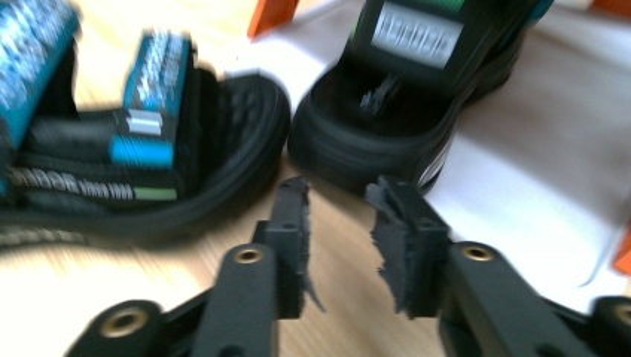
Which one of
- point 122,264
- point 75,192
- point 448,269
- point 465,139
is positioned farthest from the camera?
point 465,139

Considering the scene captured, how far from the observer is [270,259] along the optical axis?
0.216 feet

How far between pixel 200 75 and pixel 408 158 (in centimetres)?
9.9

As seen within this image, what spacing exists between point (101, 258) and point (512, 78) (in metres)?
0.266

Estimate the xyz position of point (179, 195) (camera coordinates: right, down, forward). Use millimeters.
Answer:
(-54, 7, 129)

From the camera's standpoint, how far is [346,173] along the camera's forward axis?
144 mm

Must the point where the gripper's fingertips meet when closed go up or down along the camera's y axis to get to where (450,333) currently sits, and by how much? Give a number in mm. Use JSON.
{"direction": "down", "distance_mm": 27}

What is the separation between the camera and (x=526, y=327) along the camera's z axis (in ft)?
0.163

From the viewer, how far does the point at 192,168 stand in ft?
0.433

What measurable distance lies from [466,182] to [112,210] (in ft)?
0.540

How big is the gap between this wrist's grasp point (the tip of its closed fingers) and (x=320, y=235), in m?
0.050

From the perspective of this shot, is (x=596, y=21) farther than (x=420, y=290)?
Yes

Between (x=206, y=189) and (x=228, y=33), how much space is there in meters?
0.179

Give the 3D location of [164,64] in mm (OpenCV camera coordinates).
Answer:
(-61, -46, 131)

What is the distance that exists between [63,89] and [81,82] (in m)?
0.127

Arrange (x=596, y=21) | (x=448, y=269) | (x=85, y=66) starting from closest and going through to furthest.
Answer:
(x=448, y=269) < (x=85, y=66) < (x=596, y=21)

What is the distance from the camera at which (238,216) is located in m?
0.163

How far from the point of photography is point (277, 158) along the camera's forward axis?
16.0cm

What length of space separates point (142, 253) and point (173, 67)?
0.085m

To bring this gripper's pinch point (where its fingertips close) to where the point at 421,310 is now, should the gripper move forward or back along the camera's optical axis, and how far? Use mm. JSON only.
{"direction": "back", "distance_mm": 34}

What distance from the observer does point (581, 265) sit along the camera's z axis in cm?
13.9

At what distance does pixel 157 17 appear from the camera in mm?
277

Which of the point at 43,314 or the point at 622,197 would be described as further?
the point at 622,197

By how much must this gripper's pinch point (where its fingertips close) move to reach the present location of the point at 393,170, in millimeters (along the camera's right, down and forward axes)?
(25, -10, 27)

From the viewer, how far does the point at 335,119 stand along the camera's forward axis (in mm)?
143

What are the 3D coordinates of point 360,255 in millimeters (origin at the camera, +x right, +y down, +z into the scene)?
(22, 36, 152)

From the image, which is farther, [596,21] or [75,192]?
[596,21]
